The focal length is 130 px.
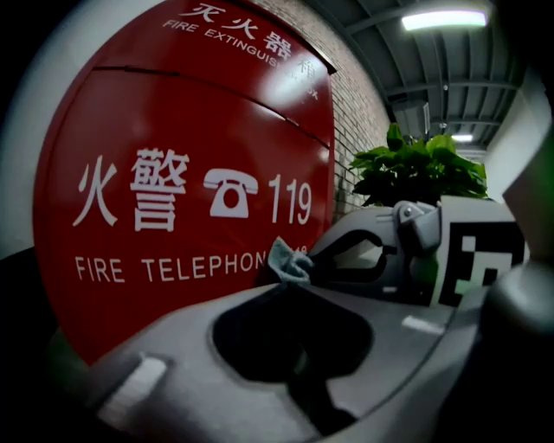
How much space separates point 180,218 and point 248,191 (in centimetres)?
6.0

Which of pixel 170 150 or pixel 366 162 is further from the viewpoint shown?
pixel 366 162

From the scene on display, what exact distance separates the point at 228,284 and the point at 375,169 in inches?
19.45

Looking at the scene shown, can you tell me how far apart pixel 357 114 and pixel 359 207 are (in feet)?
2.180

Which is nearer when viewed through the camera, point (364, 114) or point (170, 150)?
point (170, 150)

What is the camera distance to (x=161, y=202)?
73 millimetres

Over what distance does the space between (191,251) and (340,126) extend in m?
0.788

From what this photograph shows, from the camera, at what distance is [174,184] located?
7.7cm

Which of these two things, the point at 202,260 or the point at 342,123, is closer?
the point at 202,260

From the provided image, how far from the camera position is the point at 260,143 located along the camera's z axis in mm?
115

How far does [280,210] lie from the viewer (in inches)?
5.43

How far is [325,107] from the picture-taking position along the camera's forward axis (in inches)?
6.84

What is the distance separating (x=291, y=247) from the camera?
154 mm

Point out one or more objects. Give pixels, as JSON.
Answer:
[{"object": "green potted plant", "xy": [415, 169]}, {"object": "brick wall", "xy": [355, 105]}]

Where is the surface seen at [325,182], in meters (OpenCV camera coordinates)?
(0.066, -0.056, 0.183)

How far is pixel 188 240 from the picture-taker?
0.087 metres

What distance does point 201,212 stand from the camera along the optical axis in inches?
3.60

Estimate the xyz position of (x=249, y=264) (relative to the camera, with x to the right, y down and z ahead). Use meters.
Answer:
(-0.030, 0.043, 0.122)
